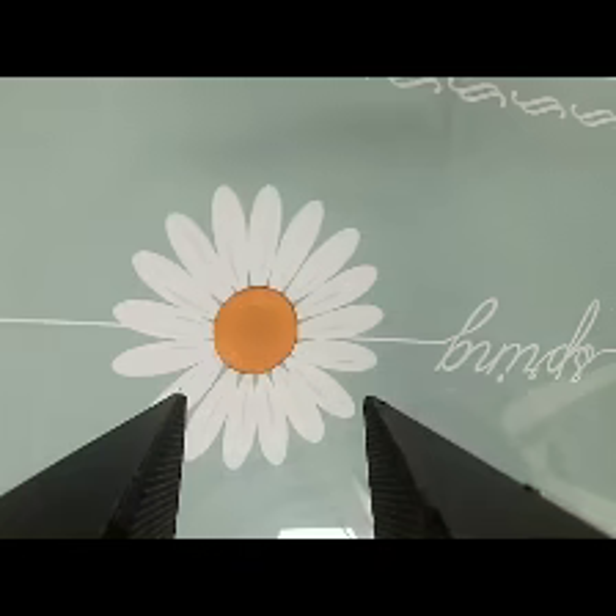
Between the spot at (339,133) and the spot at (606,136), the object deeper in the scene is the spot at (606,136).
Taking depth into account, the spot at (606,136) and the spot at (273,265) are 18.5 cm apart.
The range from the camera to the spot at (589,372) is 35.5 cm.
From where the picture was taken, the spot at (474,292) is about 31.9 cm away.
